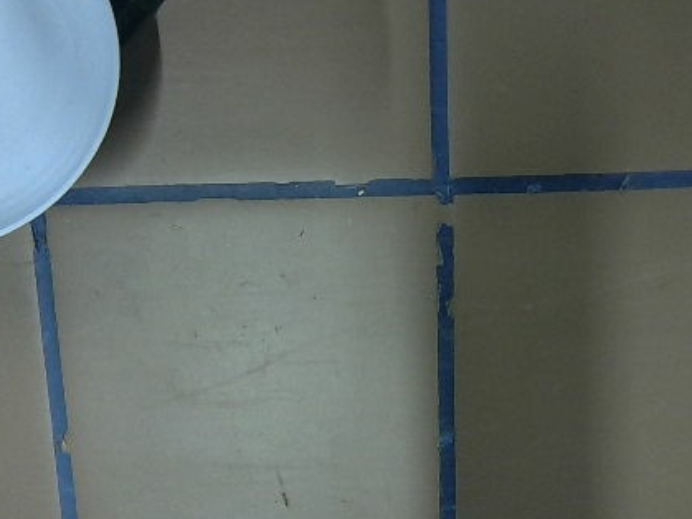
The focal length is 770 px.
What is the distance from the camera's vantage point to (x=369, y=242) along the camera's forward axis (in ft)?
1.529

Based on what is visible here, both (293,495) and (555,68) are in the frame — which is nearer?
(555,68)

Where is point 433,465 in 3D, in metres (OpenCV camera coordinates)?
(0.056, 0.133, 0.494)

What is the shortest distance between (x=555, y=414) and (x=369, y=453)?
4.79 inches

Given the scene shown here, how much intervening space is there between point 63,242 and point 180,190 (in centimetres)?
8.0

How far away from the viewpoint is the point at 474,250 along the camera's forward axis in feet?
1.517

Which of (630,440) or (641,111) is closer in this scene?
(641,111)

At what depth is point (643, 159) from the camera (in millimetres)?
443

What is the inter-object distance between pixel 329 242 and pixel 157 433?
0.553 feet

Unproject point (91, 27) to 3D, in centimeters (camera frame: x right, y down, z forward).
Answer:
(-13.6, -12.4, 42.4)

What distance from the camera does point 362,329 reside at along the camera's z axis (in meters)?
0.478

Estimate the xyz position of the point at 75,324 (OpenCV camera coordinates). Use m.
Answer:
(-0.168, 0.041, 0.491)

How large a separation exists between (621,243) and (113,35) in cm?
30.9

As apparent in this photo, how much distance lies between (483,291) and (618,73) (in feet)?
0.488

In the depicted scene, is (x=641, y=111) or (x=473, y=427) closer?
(x=641, y=111)

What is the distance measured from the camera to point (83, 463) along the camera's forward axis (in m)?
0.511

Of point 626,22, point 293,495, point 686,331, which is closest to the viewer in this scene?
point 626,22

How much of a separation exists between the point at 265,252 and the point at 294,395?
0.308 ft

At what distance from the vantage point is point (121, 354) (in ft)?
1.618

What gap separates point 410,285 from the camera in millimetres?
470

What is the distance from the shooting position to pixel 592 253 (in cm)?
45.7

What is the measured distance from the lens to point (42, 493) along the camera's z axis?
0.517m

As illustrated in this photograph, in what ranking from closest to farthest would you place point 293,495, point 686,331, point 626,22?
1. point 626,22
2. point 686,331
3. point 293,495
